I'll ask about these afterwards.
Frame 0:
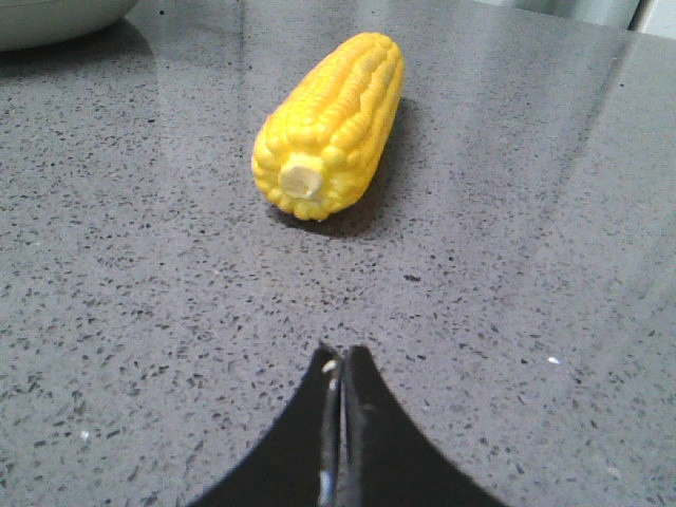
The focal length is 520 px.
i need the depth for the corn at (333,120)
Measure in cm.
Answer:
about 19.4 cm
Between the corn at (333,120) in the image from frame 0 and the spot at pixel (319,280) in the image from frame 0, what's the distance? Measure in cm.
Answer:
about 6.0 cm
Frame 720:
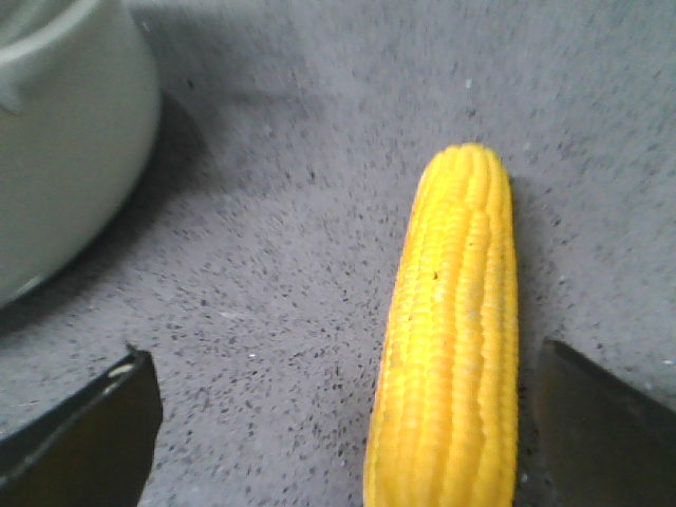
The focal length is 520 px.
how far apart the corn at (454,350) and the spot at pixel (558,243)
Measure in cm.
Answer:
about 9.7 cm
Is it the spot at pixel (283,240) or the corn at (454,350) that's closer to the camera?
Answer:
the corn at (454,350)
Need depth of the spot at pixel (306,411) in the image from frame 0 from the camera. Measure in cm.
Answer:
about 8.5 cm
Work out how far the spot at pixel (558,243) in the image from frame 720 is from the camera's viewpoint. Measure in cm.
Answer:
about 24.0 cm
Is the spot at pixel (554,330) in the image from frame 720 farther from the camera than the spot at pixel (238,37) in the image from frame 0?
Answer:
no
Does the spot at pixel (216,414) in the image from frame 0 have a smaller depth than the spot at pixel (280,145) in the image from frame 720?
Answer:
yes
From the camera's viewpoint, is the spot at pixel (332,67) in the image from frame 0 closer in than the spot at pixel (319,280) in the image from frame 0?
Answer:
no
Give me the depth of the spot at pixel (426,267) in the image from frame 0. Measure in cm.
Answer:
about 20.7 cm
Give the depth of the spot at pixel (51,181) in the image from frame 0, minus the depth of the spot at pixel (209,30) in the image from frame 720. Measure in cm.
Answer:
-15.2 cm
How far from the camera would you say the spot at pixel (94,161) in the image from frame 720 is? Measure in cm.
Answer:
about 24.5 cm
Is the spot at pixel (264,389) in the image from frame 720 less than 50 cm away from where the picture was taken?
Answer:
yes
